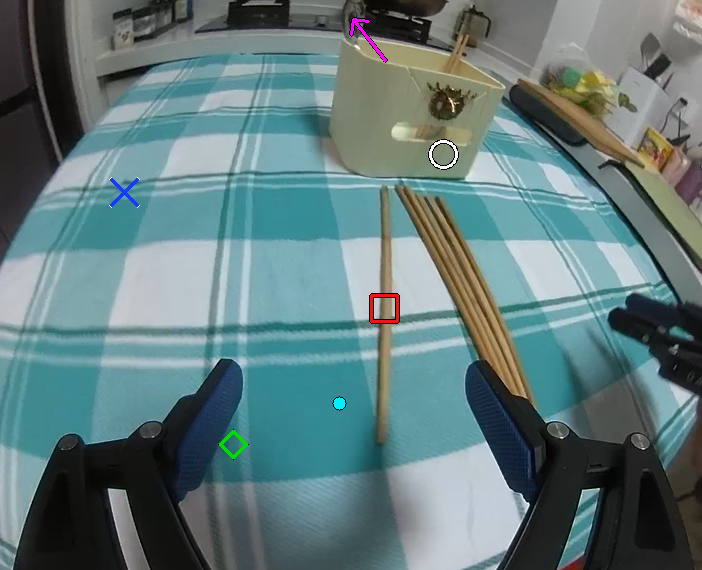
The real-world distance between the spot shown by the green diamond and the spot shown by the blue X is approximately 26.4 cm.
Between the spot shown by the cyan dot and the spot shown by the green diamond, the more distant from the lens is the spot shown by the cyan dot.
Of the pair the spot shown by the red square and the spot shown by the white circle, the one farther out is the spot shown by the white circle.
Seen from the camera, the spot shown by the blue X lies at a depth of 25.5 cm.
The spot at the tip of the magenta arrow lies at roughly 25.9 cm from the camera.
